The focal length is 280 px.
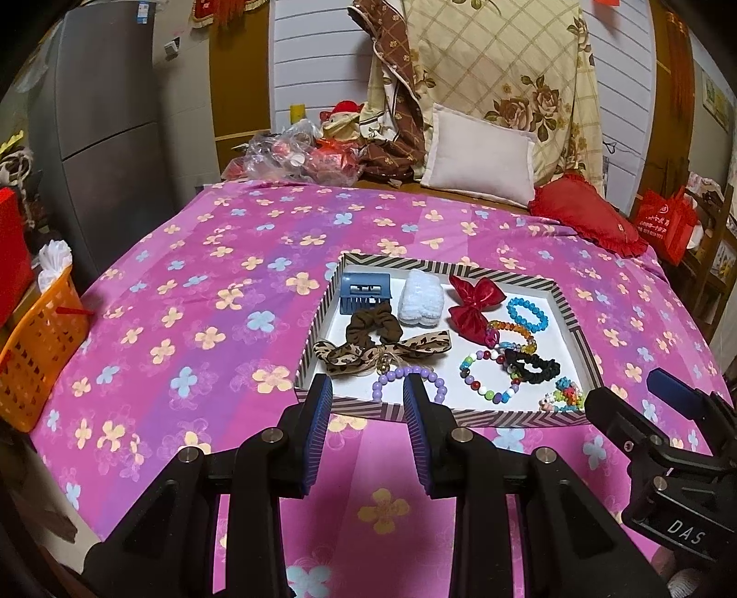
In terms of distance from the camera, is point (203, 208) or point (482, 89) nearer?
point (203, 208)

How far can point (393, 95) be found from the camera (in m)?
0.761

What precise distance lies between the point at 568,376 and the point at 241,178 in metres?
1.044

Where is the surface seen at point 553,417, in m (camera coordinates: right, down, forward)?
(0.179, 0.106, 0.218)

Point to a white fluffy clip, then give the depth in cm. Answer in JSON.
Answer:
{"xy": [422, 299], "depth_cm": 32.4}

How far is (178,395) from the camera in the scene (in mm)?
252

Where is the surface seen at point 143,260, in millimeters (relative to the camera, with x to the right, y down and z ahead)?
(-485, -104, 459)

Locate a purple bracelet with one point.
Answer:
(400, 372)

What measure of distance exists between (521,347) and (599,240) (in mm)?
585

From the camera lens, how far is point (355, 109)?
2.953 ft

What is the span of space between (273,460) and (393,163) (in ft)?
2.985

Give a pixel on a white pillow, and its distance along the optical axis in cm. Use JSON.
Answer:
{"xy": [479, 156], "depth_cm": 80.9}

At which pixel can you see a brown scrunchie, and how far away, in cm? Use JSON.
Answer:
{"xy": [373, 326], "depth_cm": 32.6}

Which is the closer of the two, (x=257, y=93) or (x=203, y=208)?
(x=203, y=208)

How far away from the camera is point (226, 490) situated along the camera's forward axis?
64 mm

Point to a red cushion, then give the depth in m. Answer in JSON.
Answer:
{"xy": [589, 215], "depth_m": 0.614}

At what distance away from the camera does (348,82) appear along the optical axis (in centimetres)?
87.7

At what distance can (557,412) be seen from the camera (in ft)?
0.686

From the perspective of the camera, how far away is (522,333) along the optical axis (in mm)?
332

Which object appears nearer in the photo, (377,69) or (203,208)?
(203,208)

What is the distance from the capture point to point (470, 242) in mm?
482

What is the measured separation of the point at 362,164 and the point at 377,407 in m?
0.860

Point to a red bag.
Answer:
[667, 226]
